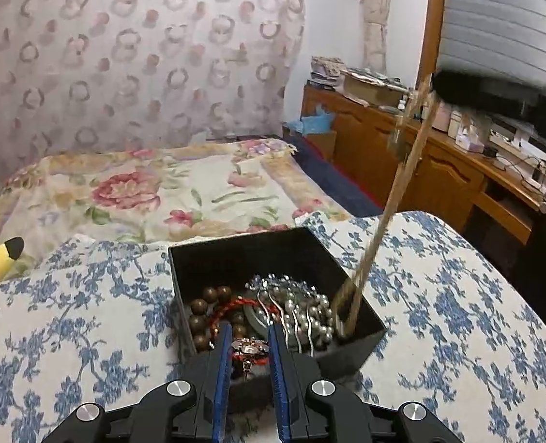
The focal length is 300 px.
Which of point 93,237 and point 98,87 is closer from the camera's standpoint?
point 93,237

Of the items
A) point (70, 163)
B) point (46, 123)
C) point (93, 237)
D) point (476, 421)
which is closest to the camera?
point (476, 421)

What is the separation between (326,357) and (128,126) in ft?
6.580

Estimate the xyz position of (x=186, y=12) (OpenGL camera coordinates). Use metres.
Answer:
(-0.511, 1.366, -1.511)

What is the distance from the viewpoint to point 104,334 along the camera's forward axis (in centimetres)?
20.8

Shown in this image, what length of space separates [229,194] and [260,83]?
132.3 centimetres

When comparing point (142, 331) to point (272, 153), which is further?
point (272, 153)

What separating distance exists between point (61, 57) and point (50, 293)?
1856 millimetres

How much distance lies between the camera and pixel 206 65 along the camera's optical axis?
5.803 feet

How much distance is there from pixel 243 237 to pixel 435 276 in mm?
248

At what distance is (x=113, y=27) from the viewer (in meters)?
1.354

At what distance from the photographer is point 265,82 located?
78.40 inches

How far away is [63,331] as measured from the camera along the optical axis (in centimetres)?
20.0

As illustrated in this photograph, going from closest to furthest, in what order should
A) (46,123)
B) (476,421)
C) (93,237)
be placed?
(476,421)
(93,237)
(46,123)

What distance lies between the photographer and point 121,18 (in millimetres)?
1344

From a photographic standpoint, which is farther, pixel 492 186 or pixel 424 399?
pixel 492 186

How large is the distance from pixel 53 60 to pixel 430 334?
212.2cm

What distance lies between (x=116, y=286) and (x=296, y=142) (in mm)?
1361

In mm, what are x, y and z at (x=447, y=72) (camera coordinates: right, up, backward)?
(67, 59, -89)

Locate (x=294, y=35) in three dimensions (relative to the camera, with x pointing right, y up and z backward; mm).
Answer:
(180, 1371, -1868)

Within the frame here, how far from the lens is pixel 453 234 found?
0.426m

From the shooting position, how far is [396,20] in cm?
166.5

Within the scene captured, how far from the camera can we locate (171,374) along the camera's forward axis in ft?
0.629
